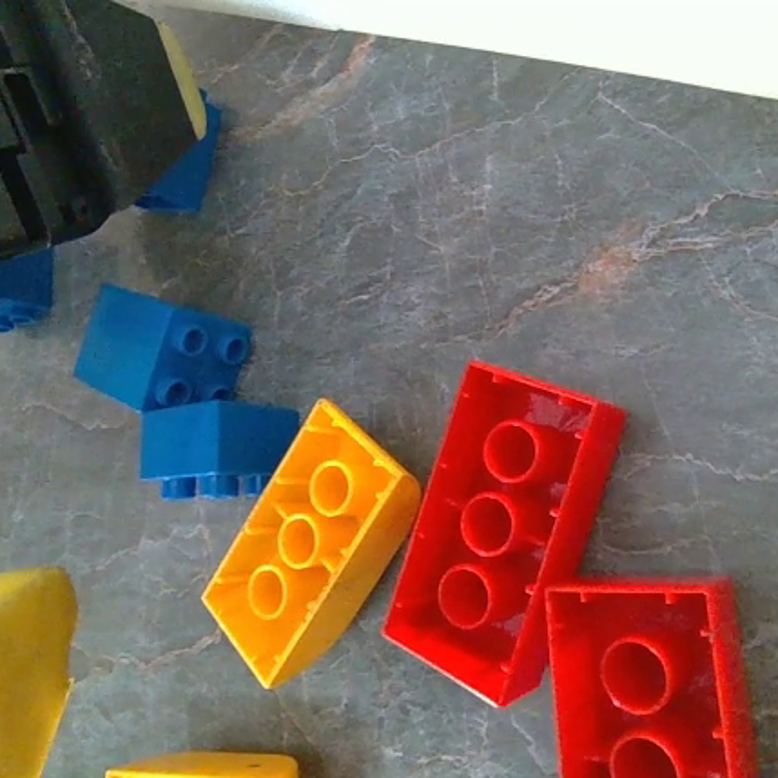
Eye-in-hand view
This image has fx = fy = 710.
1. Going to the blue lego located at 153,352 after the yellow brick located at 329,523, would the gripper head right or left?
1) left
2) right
1)
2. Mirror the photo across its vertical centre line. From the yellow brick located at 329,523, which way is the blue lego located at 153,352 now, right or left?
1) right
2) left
1)
